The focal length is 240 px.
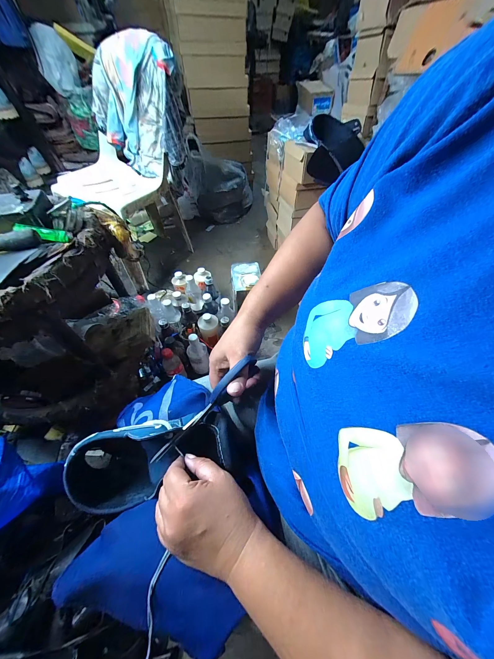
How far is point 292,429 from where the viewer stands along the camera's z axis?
0.724ft

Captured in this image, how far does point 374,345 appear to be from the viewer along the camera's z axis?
0.15m

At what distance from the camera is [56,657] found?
0.37 m

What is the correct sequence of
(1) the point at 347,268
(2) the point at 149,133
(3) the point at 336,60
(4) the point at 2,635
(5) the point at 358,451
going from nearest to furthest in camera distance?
(5) the point at 358,451
(1) the point at 347,268
(4) the point at 2,635
(2) the point at 149,133
(3) the point at 336,60

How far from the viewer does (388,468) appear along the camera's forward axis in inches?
5.10

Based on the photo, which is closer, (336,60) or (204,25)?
(204,25)

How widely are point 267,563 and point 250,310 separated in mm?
258

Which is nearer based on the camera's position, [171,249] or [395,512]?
[395,512]

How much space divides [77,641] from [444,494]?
0.64 meters

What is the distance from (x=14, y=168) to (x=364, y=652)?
1750 millimetres

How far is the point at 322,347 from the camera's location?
0.602 ft

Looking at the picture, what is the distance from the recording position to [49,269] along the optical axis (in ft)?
1.22

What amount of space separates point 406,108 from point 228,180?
150.4cm

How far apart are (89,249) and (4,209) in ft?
0.46

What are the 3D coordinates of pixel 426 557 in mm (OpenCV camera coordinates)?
(87, 109, 108)

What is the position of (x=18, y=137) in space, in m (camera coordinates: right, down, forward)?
(-1.030, -0.868, 1.140)

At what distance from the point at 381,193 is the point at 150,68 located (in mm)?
1152

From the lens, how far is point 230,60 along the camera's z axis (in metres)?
1.32

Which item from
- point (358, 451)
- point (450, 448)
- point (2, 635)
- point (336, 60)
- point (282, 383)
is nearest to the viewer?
point (450, 448)

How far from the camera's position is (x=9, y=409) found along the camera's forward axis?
1.644ft

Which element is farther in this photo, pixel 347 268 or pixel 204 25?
pixel 204 25

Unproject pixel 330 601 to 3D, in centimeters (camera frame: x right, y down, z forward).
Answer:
(6.9, 22.0, 18.4)

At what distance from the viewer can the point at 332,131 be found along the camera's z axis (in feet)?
2.91
